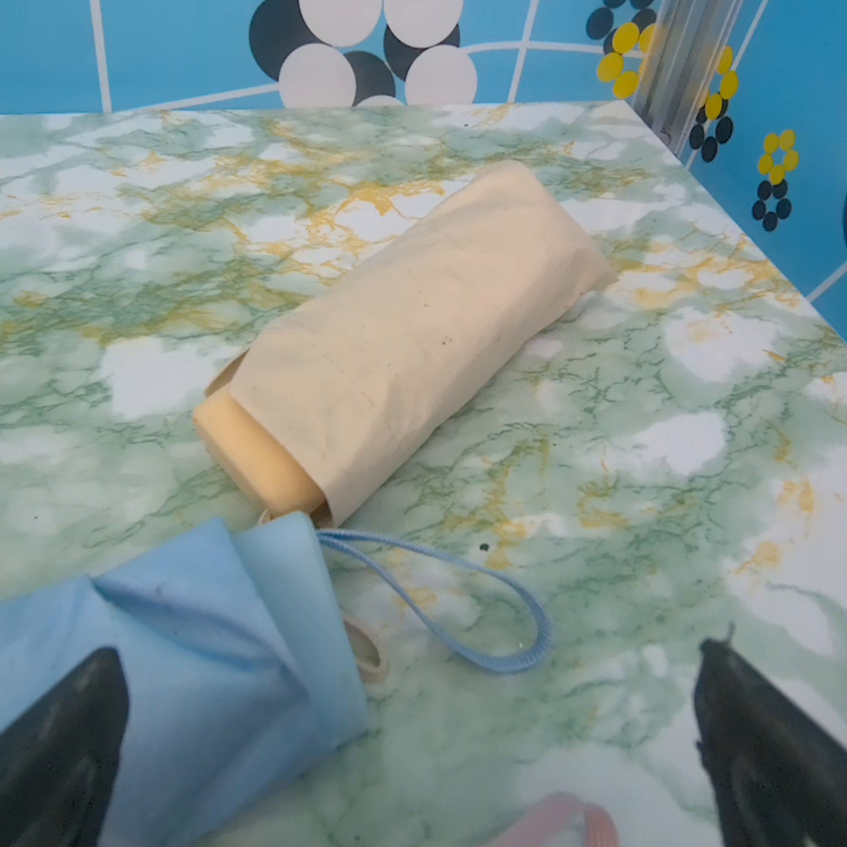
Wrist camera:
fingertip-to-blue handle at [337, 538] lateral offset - Left 2 cm
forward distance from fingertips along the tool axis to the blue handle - 8 cm
